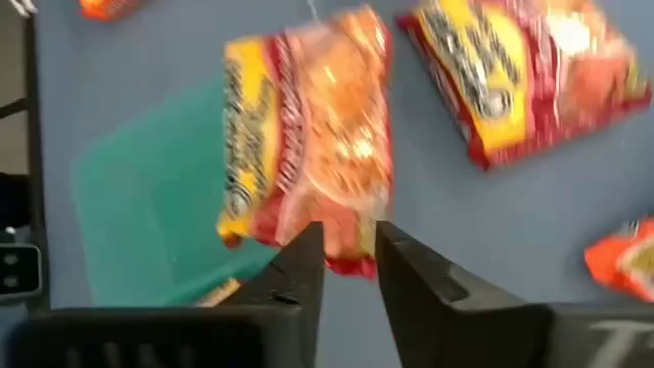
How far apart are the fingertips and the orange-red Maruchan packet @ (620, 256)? approx. 18.6 centimetres
